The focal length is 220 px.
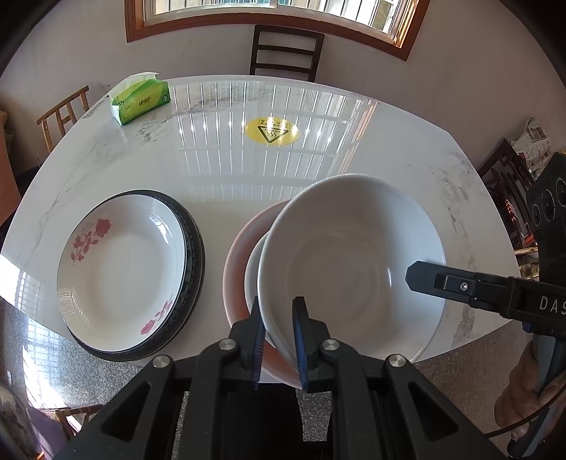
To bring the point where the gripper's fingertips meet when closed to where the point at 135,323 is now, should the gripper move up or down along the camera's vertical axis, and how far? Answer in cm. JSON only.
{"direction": "down", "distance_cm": 4.2}

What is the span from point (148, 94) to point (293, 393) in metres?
0.662

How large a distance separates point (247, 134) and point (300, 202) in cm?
29.1

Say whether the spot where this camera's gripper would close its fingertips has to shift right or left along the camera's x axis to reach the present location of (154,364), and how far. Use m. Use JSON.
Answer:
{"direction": "left", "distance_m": 0.046}

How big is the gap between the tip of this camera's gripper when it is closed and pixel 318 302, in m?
0.032

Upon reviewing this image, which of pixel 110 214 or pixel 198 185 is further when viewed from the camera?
pixel 198 185

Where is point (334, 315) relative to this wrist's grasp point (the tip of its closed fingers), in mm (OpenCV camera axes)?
(40, 16, 16)

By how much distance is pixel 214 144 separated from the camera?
320 millimetres

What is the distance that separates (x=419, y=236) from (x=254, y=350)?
0.120m

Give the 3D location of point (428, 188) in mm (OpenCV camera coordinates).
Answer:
(304, -114, 354)

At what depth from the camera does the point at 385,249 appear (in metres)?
0.140

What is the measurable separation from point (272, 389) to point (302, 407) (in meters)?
0.634

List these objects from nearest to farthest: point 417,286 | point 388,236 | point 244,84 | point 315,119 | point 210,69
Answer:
point 417,286 < point 388,236 < point 315,119 < point 244,84 < point 210,69

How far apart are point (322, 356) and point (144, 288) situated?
193 millimetres

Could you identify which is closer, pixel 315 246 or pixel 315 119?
pixel 315 246

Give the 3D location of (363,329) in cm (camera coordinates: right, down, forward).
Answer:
(6.2, 6.2, 14.2)

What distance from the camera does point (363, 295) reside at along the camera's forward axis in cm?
14.9

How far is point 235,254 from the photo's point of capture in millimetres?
153

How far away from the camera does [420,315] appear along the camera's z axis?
0.116 m

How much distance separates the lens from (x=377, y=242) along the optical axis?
141mm

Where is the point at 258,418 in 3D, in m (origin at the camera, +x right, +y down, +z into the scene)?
(-0.031, 0.268, 0.256)

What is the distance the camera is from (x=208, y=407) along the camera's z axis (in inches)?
1.85

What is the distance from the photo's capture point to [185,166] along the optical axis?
0.949 feet

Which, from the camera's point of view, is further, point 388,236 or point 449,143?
point 449,143

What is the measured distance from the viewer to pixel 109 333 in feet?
0.499

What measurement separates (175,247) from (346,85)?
4.217 ft

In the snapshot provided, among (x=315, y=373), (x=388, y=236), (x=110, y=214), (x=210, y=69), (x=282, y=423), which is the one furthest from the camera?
(x=210, y=69)
